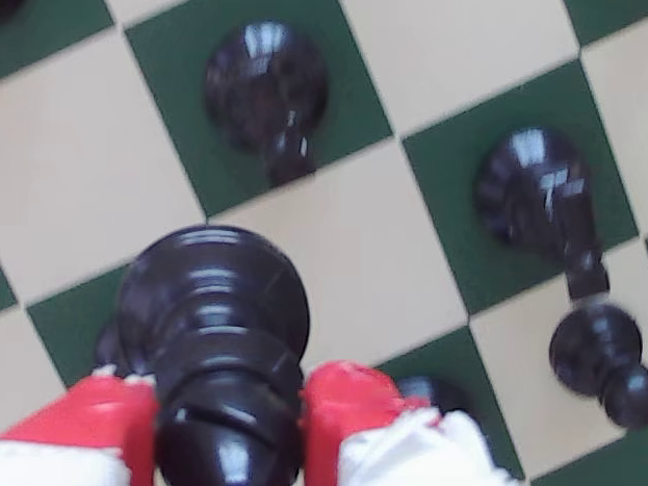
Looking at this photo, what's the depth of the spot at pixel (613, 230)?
9.8 inches.

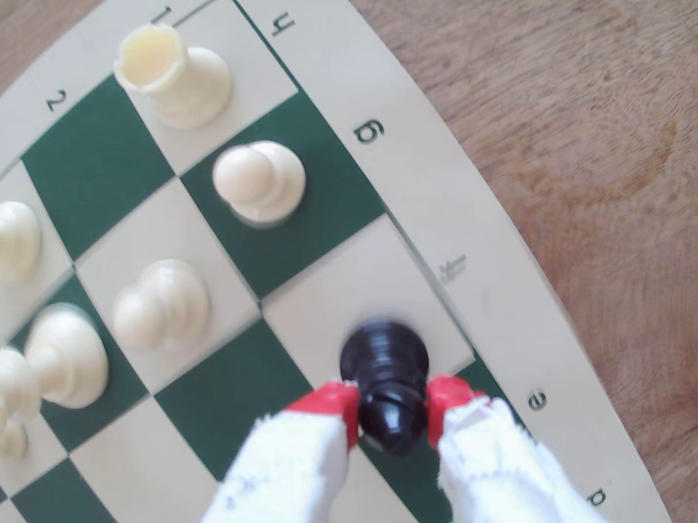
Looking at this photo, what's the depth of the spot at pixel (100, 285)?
5.8 inches.

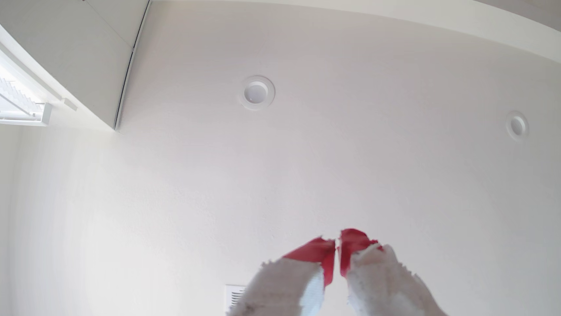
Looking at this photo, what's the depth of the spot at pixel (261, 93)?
61.3 inches.

